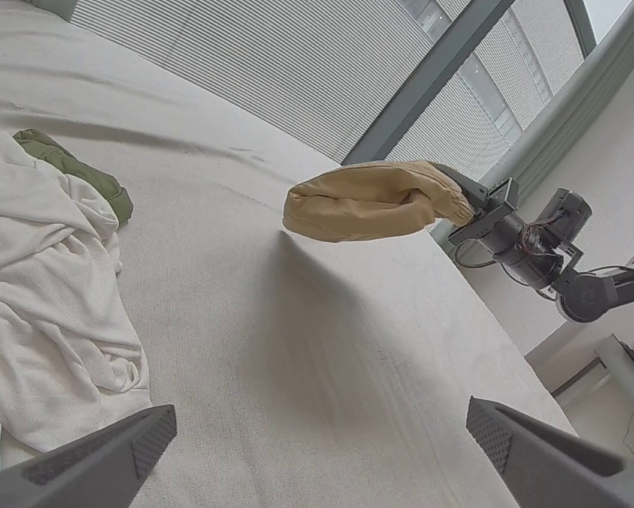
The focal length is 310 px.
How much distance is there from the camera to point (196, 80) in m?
1.022

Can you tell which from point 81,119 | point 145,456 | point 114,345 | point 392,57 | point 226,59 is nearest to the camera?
point 145,456

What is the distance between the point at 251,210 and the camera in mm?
512

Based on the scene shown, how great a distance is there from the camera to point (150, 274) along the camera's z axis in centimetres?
29.2

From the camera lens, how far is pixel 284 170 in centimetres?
77.0

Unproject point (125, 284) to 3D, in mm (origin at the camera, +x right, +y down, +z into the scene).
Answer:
(-180, 29, 264)

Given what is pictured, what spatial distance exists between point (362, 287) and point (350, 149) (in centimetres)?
108.9

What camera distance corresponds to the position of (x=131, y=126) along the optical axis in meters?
0.438

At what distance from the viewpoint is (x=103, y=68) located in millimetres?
551

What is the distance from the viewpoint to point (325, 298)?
1.526ft

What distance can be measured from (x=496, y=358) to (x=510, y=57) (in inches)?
57.31

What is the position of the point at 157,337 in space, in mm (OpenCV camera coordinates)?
(-140, 73, 250)

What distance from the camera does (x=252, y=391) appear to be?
0.273 metres

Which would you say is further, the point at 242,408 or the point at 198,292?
the point at 198,292

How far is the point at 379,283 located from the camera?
2.064ft

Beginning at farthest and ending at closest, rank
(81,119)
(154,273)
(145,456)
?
(81,119) → (154,273) → (145,456)

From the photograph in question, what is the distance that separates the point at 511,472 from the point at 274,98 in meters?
1.335

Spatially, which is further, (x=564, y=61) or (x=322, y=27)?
(x=564, y=61)

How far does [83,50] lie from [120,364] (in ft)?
2.606

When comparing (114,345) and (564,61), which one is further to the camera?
(564,61)

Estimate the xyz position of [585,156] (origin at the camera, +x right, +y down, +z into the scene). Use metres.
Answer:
(1.708, -0.619, 1.547)

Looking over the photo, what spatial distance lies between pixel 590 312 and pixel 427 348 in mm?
300

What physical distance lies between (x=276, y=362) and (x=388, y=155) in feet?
4.375
